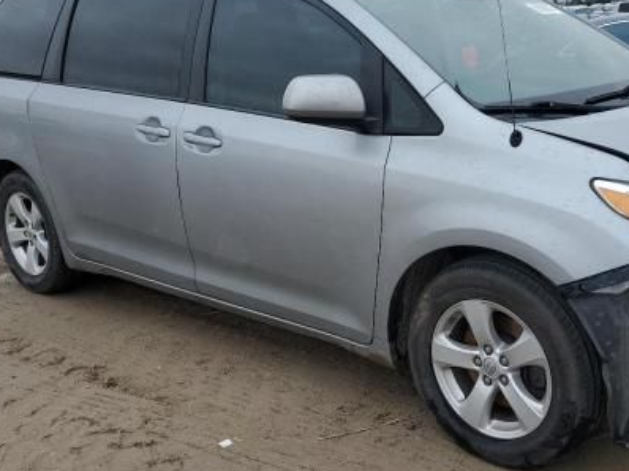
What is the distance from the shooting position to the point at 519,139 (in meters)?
3.12

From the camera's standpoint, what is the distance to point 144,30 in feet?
14.7

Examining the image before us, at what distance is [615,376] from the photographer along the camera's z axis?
284 centimetres

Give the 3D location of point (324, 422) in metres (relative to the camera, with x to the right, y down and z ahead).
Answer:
(0.04, 0.77, 3.76)

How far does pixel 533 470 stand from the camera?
3.23 meters

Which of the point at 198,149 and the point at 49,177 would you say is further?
the point at 49,177

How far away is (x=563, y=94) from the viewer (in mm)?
3551

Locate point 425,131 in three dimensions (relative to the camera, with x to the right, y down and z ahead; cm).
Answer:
(41, -39, 333)

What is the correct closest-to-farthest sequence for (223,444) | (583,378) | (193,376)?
(583,378) → (223,444) → (193,376)

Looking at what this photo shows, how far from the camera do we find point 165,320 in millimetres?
5043

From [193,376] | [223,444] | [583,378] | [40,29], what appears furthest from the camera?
[40,29]

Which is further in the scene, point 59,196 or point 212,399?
point 59,196

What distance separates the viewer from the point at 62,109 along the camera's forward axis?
4.83 meters

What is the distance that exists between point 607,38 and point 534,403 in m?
2.10

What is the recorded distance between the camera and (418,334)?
3.40 meters

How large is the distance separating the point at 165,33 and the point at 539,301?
233 cm

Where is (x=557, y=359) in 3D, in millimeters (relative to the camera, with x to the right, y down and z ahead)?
(806, 413, 2960)

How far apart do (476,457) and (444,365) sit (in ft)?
1.20

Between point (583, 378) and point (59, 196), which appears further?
point (59, 196)

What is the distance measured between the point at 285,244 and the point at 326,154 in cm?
44

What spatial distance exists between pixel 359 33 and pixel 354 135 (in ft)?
1.33

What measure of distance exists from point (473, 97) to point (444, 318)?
835 millimetres

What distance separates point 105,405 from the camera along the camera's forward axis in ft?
13.2
